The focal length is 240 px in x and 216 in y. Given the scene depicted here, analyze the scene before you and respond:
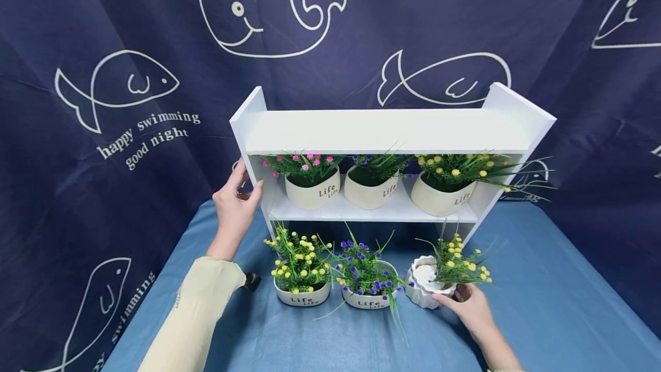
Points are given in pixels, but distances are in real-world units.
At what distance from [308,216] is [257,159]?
6.06 inches

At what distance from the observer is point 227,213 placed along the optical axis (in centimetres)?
36.6

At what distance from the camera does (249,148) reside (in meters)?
0.36

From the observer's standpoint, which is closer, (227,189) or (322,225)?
(227,189)

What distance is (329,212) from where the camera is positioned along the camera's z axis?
0.47 metres

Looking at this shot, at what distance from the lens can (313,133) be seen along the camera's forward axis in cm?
39.3

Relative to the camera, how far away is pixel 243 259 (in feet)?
1.98

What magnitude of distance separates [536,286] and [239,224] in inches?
24.35

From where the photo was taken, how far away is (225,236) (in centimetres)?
36.9

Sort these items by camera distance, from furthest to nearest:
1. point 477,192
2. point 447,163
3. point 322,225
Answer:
point 322,225, point 477,192, point 447,163

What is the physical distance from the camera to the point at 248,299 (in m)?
0.52

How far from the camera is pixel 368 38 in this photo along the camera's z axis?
1.349 ft

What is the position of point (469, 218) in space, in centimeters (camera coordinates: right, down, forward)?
(26.9, 6.8, 45.4)

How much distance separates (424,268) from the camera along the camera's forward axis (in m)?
0.51

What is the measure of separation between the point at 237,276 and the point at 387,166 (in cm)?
30.9

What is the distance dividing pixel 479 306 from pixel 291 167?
41.1cm

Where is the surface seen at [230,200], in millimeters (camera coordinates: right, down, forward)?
(-142, 25, 368)

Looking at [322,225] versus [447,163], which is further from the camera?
[322,225]

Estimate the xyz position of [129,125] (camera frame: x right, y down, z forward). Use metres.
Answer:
(-0.406, -0.138, 0.505)

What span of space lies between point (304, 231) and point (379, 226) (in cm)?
19.5

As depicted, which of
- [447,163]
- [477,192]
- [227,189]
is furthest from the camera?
[477,192]

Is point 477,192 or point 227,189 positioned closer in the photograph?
point 227,189

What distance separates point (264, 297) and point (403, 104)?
0.53m
